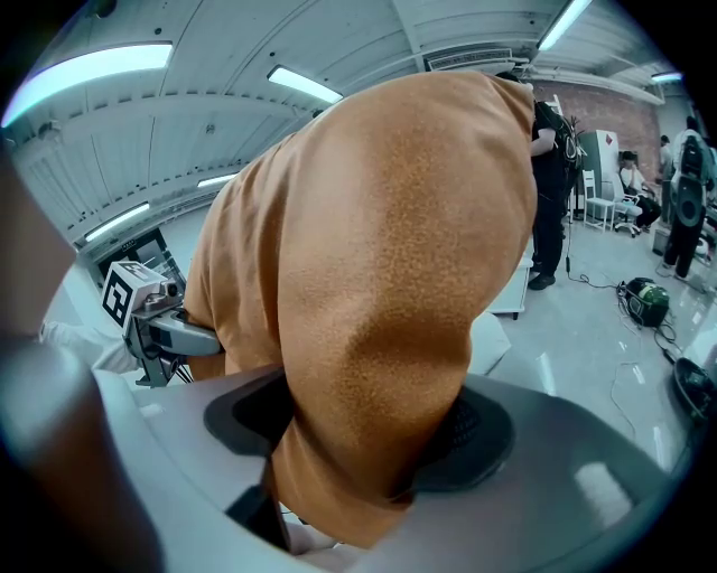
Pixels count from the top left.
<question>What's the range from the camera to the point at [234, 161]?
a. 0.78 m b. 2.77 m c. 1.47 m</question>
<answer>b</answer>
<question>What's the range from the camera to the point at [245, 149]?
a. 2.55 m b. 1.55 m</question>
<answer>a</answer>
<question>What's the range from the camera to the point at [484, 349]?
a. 0.20 m b. 0.87 m c. 0.41 m</question>
<answer>c</answer>
<question>What's the range from the camera to the point at [482, 339]?
a. 0.25 m b. 0.43 m c. 0.72 m d. 1.22 m</question>
<answer>b</answer>
<question>What's the range from the camera to the point at [253, 142]?
a. 2.46 m b. 4.18 m</question>
<answer>a</answer>
<question>What's the range from the camera to the point at [272, 134]?
a. 2.51 m b. 1.20 m c. 0.58 m</question>
<answer>a</answer>
<question>Measure the point at [245, 149] to the point at [484, 349], straight line.
a. 3.14 m b. 4.47 m</question>
<answer>b</answer>
